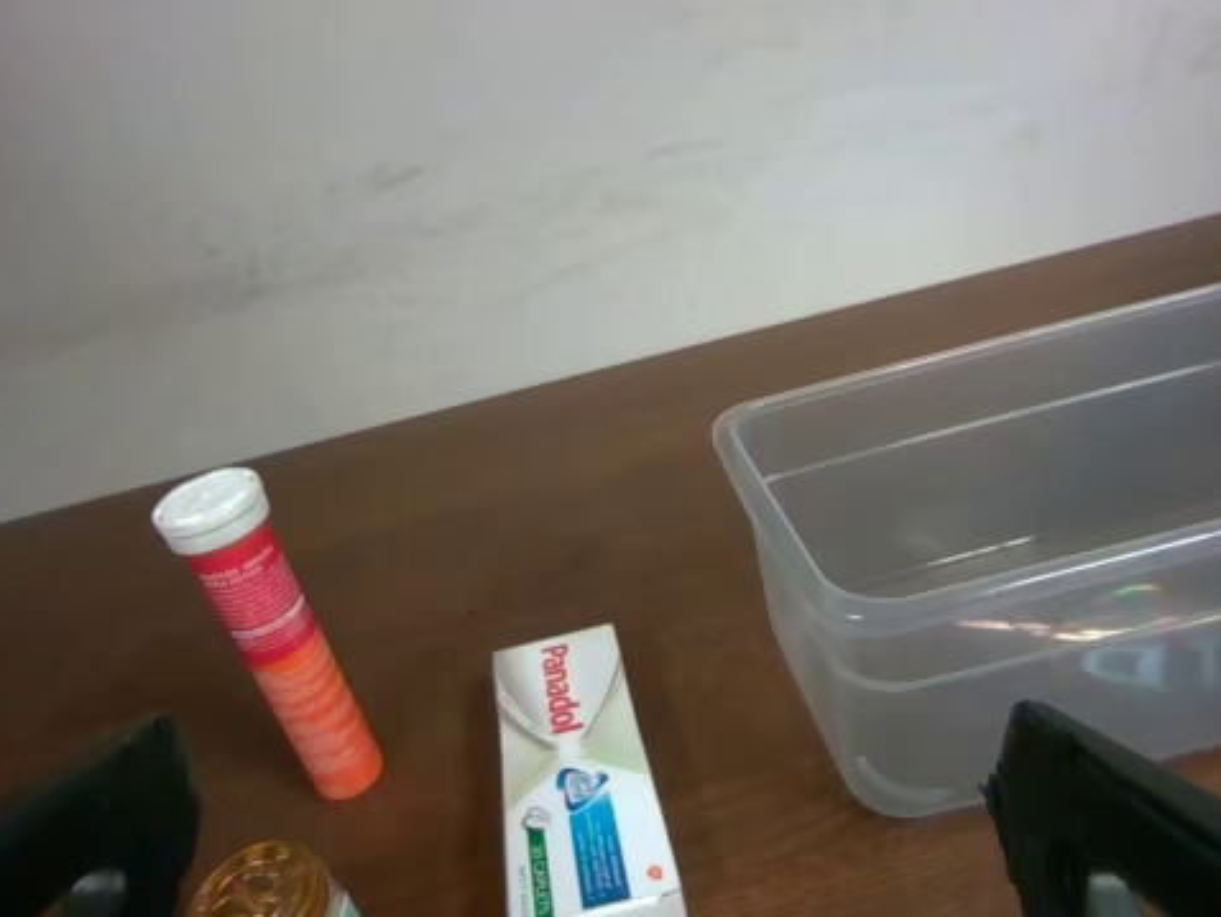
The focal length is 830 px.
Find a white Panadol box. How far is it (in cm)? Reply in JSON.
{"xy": [586, 836], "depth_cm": 25.5}
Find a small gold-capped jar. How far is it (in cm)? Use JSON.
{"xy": [269, 882], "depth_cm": 23.2}
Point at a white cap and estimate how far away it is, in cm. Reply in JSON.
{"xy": [210, 509], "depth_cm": 25.3}
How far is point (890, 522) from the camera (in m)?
0.35
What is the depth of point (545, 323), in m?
0.61
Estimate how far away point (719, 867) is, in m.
0.27
